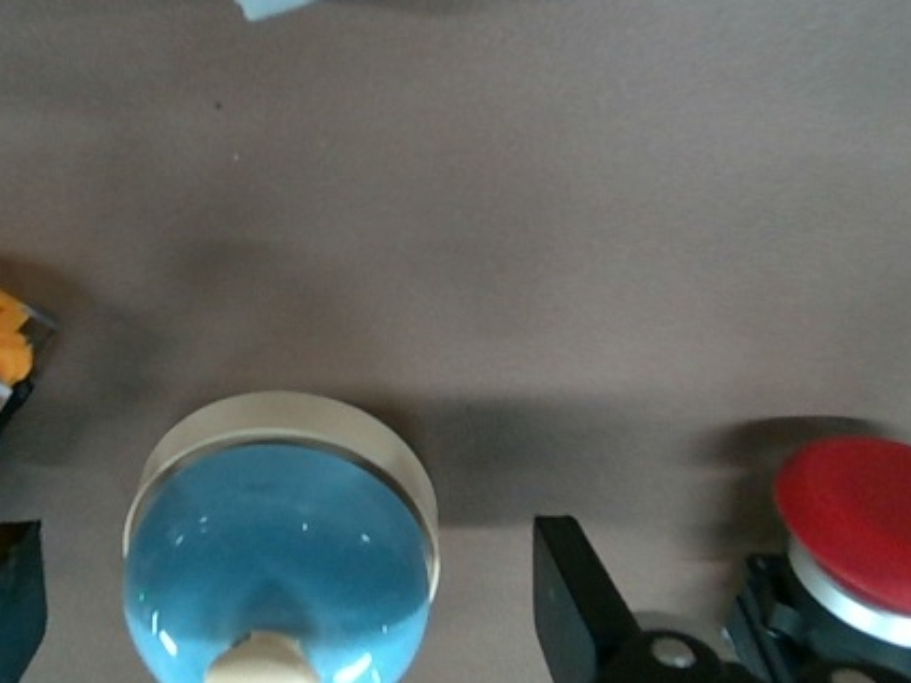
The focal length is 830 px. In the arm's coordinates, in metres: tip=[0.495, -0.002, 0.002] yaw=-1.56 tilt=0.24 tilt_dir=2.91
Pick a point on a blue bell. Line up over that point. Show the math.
Blue bell: pixel (278, 572)
Where the gripper would land: (287, 533)
Offset right in the image ≈ 0.001 m
Offset up in the image ≈ 0.010 m, ignoring height (the point only appears below the landing spot because of the viewpoint)
Image right, in the arm's axes = (cos(yaw), sin(yaw)) = (cos(-1.56), sin(-1.56)) = (0.011, -1.000)
Image up, in the arm's axes = (-sin(yaw), cos(yaw)) = (1.000, 0.011)
Move = offset right · image right + offset up · image up = 0.001 · (0.011, -1.000) + 0.010 · (1.000, 0.011) = (0.010, -0.001) m
Goal = tip + move = (0.495, -0.002) + (0.010, -0.001) = (0.505, -0.003) m
Distance to move = √(0.010² + (-0.001)²) = 0.010 m
Lined up to begin with (within 0.02 m)? 0.010 < 0.02, so yes
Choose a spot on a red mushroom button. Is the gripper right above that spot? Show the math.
Red mushroom button: pixel (894, 540)
Where the gripper would land: (287, 533)
Offset right in the image ≈ 0.101 m
Offset up in the image ≈ 0.020 m
Image right, in the arm's axes = (cos(yaw), sin(yaw)) = (cos(-1.56), sin(-1.56)) = (0.011, -1.000)
Image up, in the arm's axes = (-sin(yaw), cos(yaw)) = (1.000, 0.011)
Move = offset right · image right + offset up · image up = 0.101 · (0.011, -1.000) + 0.020 · (1.000, 0.011) = (0.021, -0.101) m
Goal = tip + move = (0.495, -0.002) + (0.021, -0.101) = (0.516, -0.103) m
Distance to move = √(0.021² + (-0.101)²) = 0.103 m
Lined up (within 0.02 m)? 0.103 ≥ 0.02, so no
